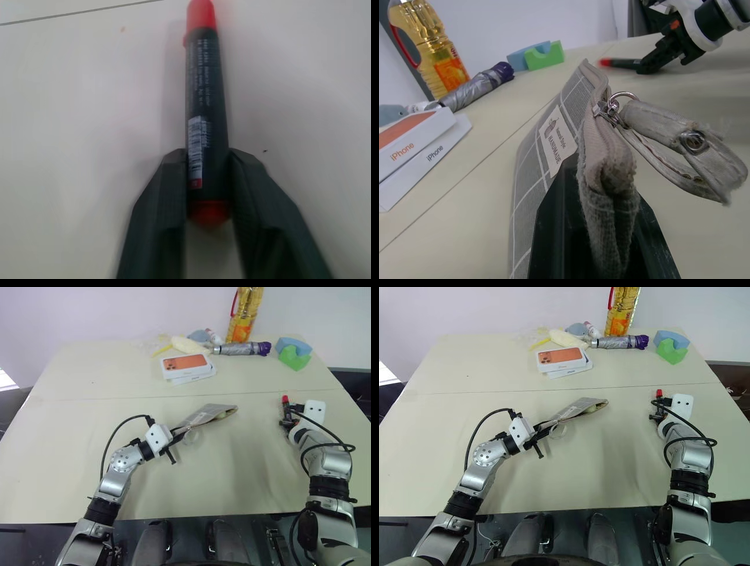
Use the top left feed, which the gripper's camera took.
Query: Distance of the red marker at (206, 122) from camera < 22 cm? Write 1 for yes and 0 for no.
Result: 1
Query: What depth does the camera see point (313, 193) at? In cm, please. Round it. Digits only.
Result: 9
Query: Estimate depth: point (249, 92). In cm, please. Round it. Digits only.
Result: 12
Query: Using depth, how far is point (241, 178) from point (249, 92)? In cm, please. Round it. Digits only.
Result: 6
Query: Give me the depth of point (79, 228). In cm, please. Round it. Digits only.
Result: 9
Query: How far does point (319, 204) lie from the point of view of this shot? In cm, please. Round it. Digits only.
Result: 9
